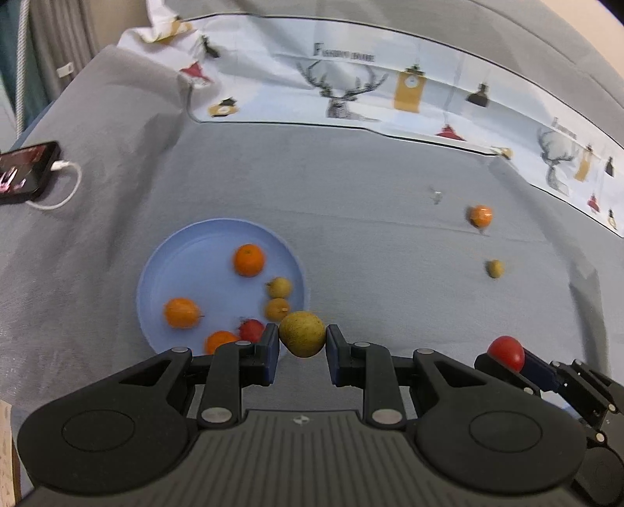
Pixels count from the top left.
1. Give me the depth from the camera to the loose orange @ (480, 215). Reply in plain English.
Roughly 0.424 meters.
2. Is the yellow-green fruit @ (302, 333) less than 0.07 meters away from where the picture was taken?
No.
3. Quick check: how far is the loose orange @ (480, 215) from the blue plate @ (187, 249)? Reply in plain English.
~0.459 meters
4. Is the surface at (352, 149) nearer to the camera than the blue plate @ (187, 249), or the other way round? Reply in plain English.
The blue plate @ (187, 249).
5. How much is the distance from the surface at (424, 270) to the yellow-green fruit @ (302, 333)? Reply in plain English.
Estimated: 0.311 meters.
